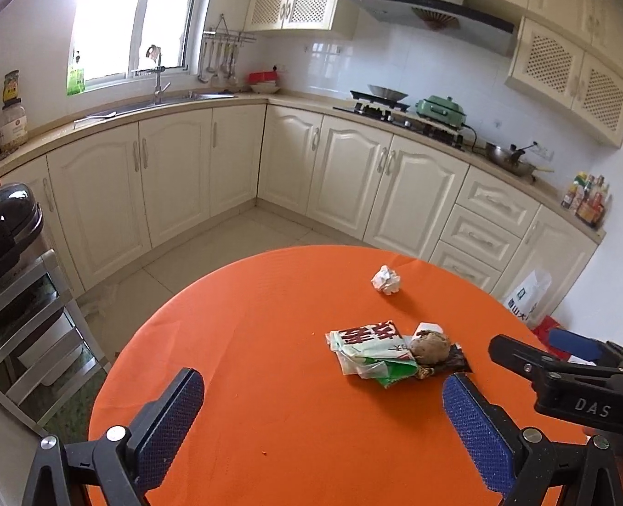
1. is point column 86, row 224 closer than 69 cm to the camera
no
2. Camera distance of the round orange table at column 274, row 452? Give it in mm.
The camera is 207 mm from the round orange table at column 274, row 452.
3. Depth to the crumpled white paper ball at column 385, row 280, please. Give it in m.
The camera is 0.403 m from the crumpled white paper ball at column 385, row 280.
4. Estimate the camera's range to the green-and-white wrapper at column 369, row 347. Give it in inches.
I'd say 11.5 in.
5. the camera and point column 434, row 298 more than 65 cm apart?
no
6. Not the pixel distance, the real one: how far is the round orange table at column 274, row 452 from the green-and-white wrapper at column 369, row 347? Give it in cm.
14.8 cm
